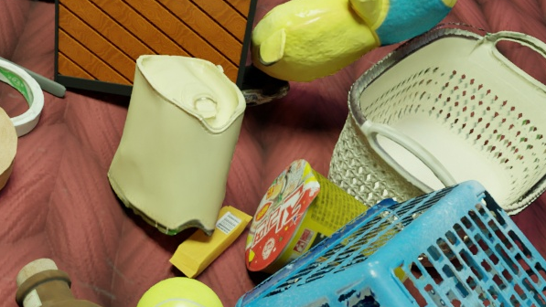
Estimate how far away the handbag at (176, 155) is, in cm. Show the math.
Opposite edges: (202, 59), (159, 230)
Actual size ~ 14.4 cm
Size in the image = sqrt((202 - 159)**2 + (230 - 59)**2) = 176 px
Focal length ~ 840 px
Distance from the camera = focal length * actual size / size in the image = 840 * 14.4 / 176 = 68.7 cm
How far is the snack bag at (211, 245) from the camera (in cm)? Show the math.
Opposite edges: (179, 271), (242, 211)
Actual size ~ 7.2 cm
Size in the image = sqrt((242 - 179)**2 + (271 - 211)**2) = 87 px
Distance from the camera = focal length * actual size / size in the image = 840 * 7.2 / 87 = 69.5 cm
